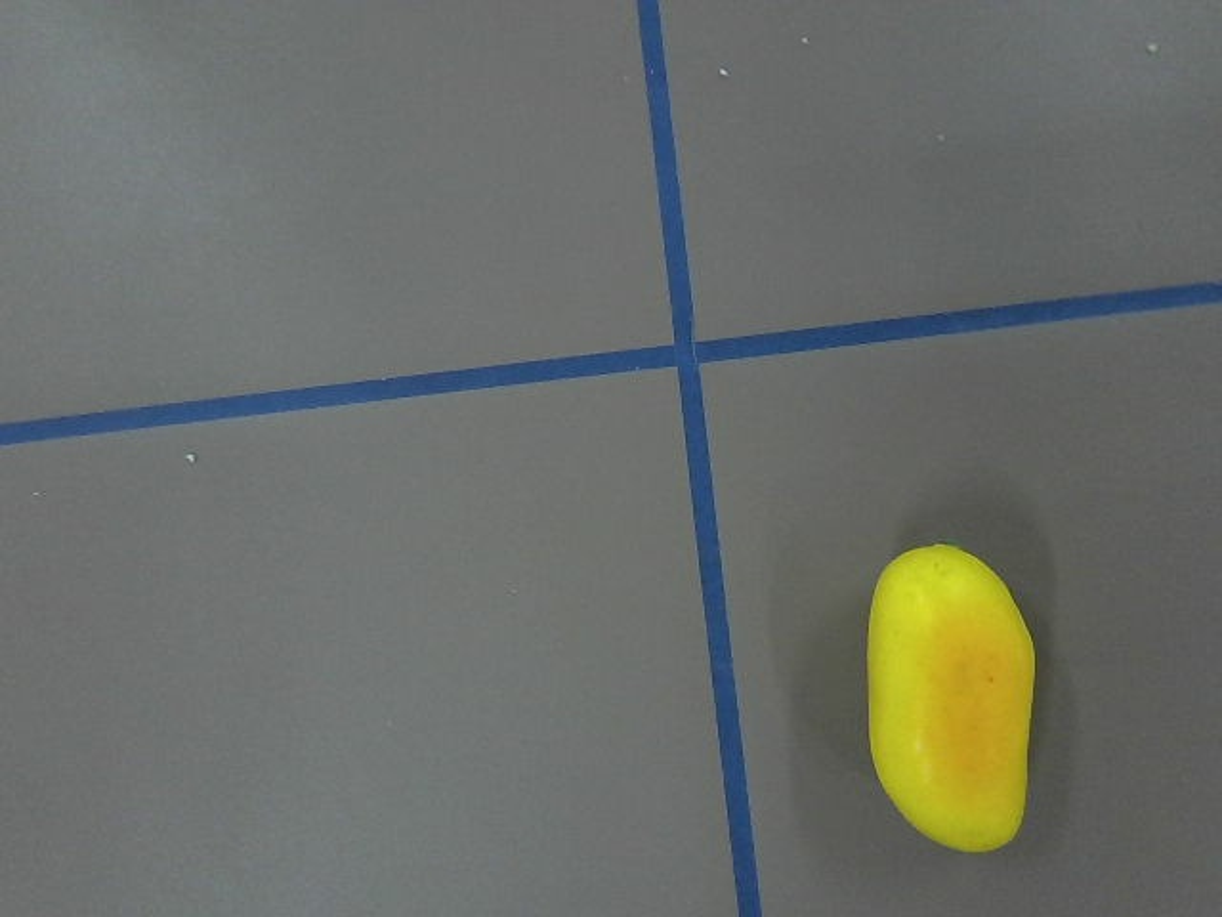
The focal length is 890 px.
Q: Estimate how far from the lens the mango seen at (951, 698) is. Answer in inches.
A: around 13 in
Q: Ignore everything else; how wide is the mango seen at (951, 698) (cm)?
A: around 6 cm
